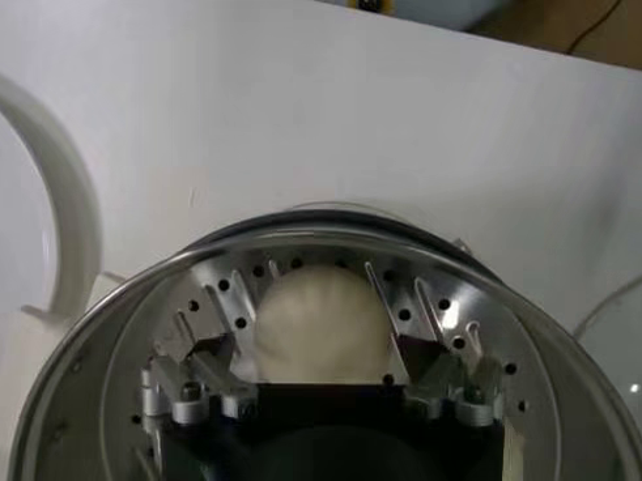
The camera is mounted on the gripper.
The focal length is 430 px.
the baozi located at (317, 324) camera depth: 21 centimeters
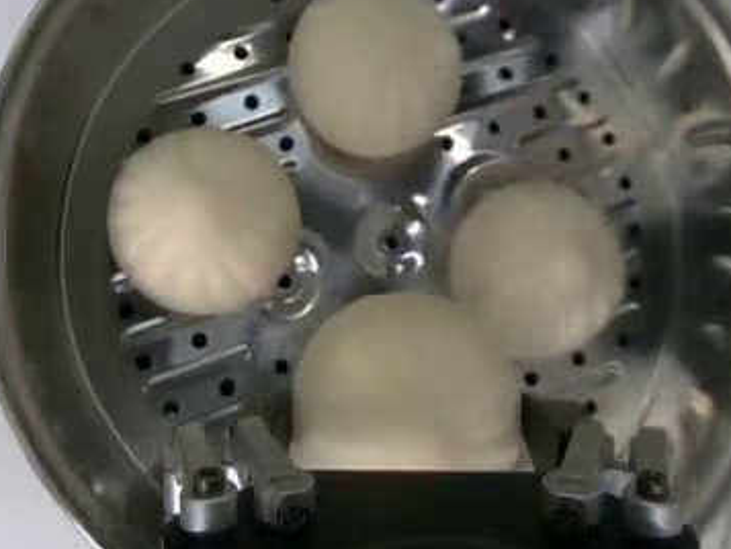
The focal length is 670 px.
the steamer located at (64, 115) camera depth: 26 centimeters
